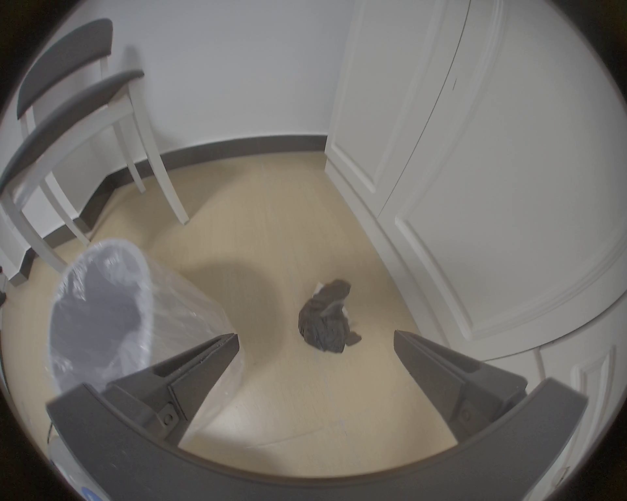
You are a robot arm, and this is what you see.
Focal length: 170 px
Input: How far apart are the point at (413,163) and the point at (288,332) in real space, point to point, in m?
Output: roughly 0.429 meters
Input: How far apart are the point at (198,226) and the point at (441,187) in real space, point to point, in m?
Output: roughly 0.614 meters
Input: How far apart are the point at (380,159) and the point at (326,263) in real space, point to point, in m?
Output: roughly 0.298 meters
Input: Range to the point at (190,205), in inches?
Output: About 19.5 inches from the camera.
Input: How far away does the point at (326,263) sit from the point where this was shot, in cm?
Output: Close to 44.2 centimeters.
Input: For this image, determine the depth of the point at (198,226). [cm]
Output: I'd estimate 45.0 centimeters.
